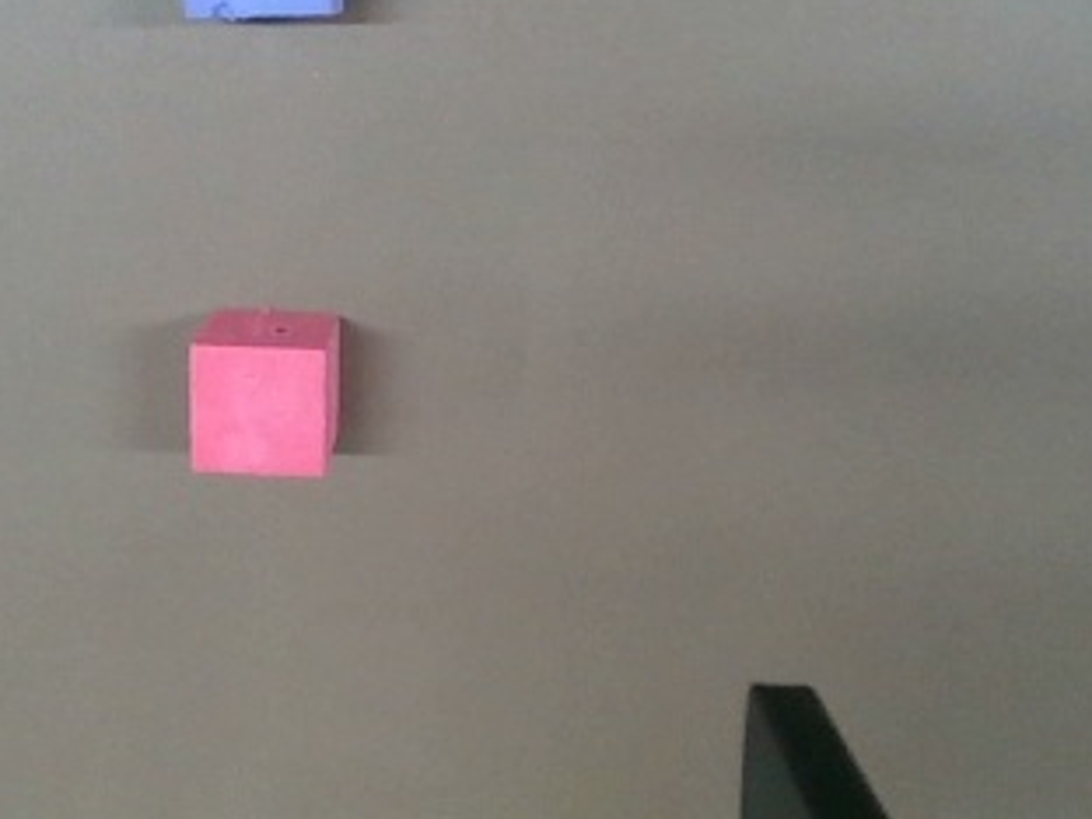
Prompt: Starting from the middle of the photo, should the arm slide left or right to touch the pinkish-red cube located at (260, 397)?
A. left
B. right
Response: A

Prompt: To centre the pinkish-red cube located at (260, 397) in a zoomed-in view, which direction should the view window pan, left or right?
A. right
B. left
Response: B

